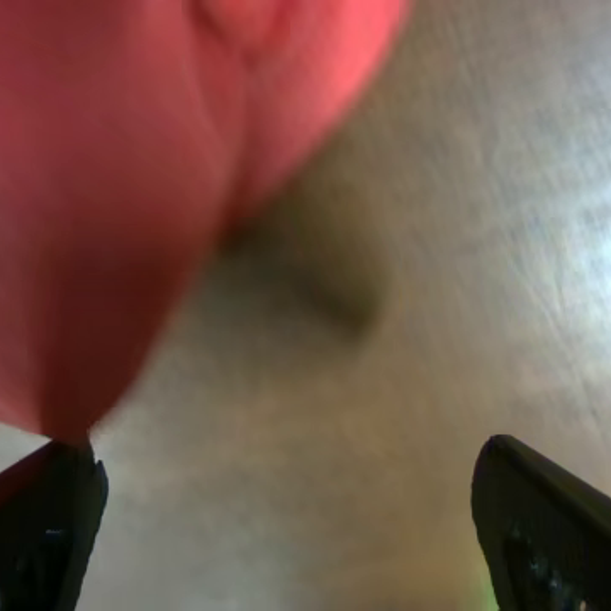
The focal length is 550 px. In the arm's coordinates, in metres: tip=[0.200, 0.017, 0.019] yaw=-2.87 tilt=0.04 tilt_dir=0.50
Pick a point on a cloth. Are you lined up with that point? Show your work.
Cloth: at (16, 151)
Going straight down, the gripper lands at: (291, 393)
Offset right in the image ≈ -0.048 m
Offset up in the image ≈ 0.056 m
Image right, in the arm's axes = (cos(yaw), sin(yaw)) = (cos(-2.87), sin(-2.87)) = (-0.963, -0.268)
Image up, in the arm's axes = (-sin(yaw), cos(yaw)) = (0.268, -0.963)
Move = offset right × image right + offset up × image up = -0.048 × (-0.963, -0.268) + 0.056 × (0.268, -0.963) = (0.061, -0.041) m
Goal = tip + move = (0.200, 0.017) + (0.061, -0.041) = (0.261, -0.024) m
Length of the move = √(0.061² + (-0.041)²) = 0.073 m
Lined up (within 0.02 m)? 0.073 ≥ 0.02, so no
